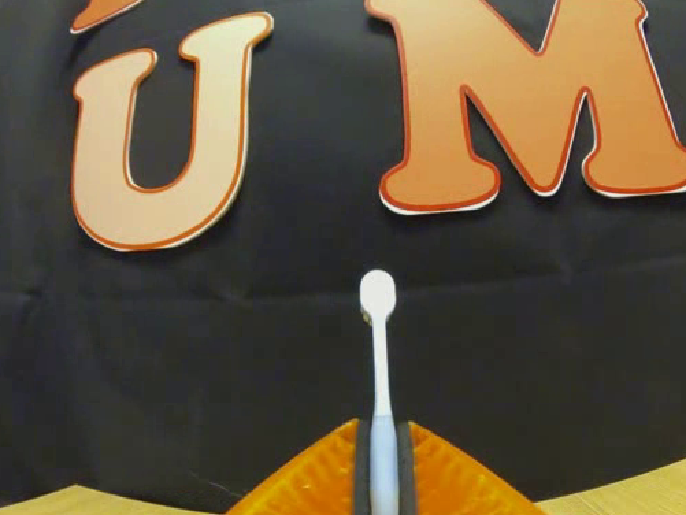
Query: From this vantage point, how far off is the spot at 96,397?
Result: 47.1cm
Query: Distance of the spot at 369,217 from the lens?
Result: 45.5cm
Query: Compute the depth of the spot at 681,239 in camera coordinates.
Result: 39.9cm
